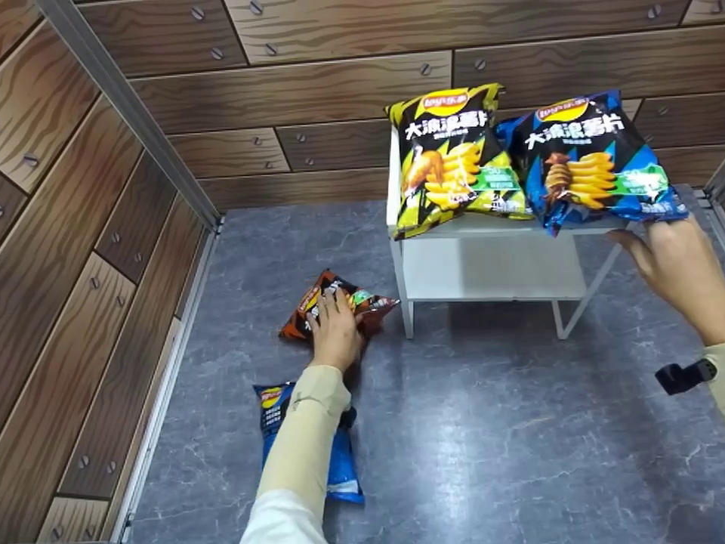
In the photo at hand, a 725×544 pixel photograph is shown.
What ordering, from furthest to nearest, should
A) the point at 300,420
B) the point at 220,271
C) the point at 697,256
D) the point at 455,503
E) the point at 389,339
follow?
1. the point at 220,271
2. the point at 389,339
3. the point at 455,503
4. the point at 300,420
5. the point at 697,256

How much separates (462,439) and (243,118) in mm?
715

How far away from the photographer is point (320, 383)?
56.6 centimetres

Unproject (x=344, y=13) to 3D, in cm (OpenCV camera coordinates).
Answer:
(-2.8, -40.6, 64.0)

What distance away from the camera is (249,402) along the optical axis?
2.556 ft

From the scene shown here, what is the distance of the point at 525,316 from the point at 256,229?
0.638 metres

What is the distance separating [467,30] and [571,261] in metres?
0.411

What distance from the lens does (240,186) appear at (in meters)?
0.997

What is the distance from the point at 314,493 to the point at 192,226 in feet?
2.423

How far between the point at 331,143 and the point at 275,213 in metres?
0.255

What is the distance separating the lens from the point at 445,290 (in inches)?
25.61

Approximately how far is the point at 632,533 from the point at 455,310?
1.413ft

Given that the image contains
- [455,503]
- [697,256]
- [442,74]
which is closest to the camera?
[697,256]

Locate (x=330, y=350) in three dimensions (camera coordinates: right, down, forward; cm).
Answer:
(-4.9, 12.0, 63.9)

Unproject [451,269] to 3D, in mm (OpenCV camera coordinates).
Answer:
(147, -5, 669)

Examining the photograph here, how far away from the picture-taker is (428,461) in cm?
67.4

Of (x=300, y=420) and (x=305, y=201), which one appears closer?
(x=300, y=420)

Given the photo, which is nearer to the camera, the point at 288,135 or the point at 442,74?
the point at 442,74

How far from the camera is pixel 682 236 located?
40.7cm

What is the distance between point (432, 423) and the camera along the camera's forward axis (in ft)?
2.308

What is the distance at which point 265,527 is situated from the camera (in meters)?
0.408

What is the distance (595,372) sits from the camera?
70.0cm

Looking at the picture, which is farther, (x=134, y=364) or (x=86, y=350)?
(x=134, y=364)
